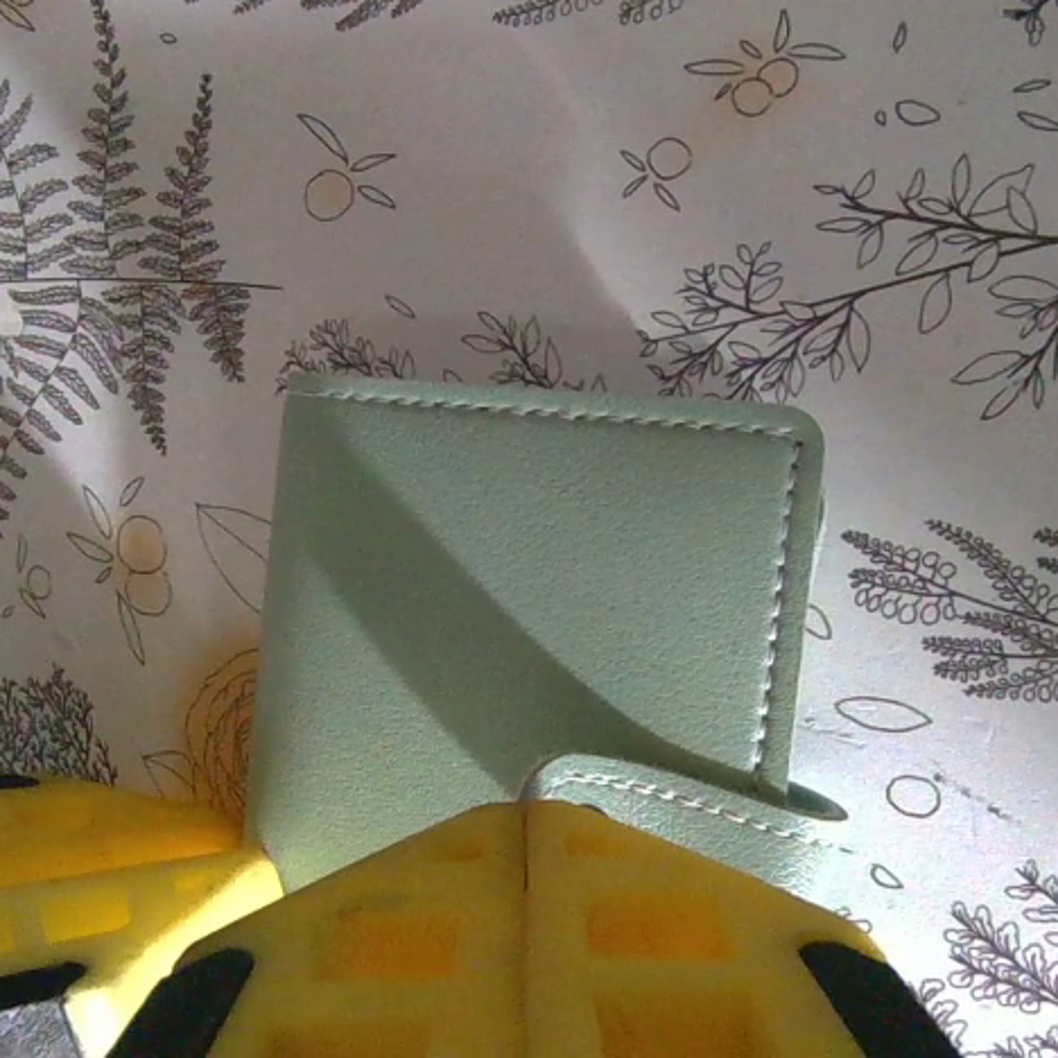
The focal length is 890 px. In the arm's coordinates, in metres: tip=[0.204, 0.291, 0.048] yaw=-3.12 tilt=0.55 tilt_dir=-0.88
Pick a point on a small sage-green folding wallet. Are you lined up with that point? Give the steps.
Small sage-green folding wallet: at (539, 593)
Where the gripper would land: (565, 805)
Offset right in the image ≈ -0.003 m
Offset up in the image ≈ 0.025 m
Image right, in the arm's axes = (cos(yaw), sin(yaw)) = (cos(-3.12), sin(-3.12)) = (-1.000, -0.022)
Image up, in the arm's axes = (-sin(yaw), cos(yaw)) = (0.022, -1.000)
Move = offset right × image right + offset up × image up = -0.003 × (-1.000, -0.022) + 0.025 × (0.022, -1.000) = (0.004, -0.025) m
Goal = tip + move = (0.204, 0.291) + (0.004, -0.025) = (0.208, 0.266) m
Distance to move = √(0.004² + (-0.025)²) = 0.025 m
Lined up (within 0.02 m)? 0.025 ≥ 0.02, so no
